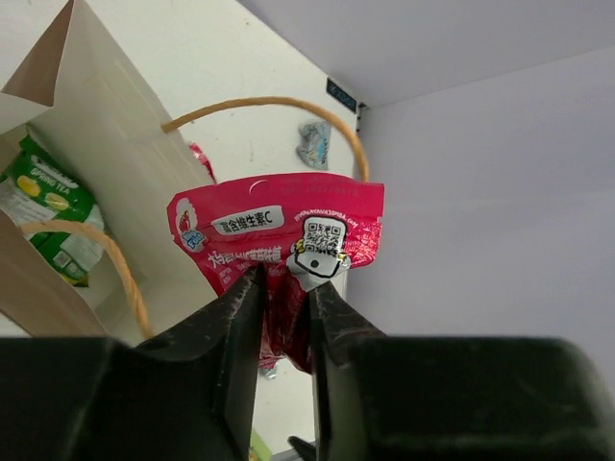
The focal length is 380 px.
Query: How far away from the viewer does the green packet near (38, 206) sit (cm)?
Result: It's roughly 31.0cm from the lens.
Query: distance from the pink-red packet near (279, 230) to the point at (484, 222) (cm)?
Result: Just about 64.1cm.
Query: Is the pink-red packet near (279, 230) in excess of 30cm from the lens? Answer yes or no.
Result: no
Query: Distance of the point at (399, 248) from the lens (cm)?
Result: I'd say 77.0cm.
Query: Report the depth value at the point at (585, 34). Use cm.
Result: The camera is 58.3cm from the point at (585, 34).
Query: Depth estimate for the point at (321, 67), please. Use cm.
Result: About 73.6cm from the camera.
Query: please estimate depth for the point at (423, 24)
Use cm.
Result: The depth is 60.1cm.
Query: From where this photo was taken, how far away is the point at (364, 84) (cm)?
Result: Depth: 78.8cm.
